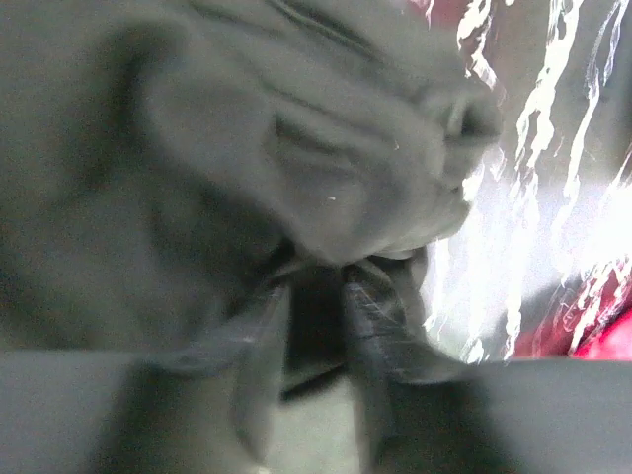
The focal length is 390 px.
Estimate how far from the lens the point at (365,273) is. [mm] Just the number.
166
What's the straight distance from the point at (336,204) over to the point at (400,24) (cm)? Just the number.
6.9
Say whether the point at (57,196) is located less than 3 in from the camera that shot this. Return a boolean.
false
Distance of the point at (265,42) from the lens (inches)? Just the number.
5.1
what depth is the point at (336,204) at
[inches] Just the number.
6.0
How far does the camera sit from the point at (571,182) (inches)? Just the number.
9.2
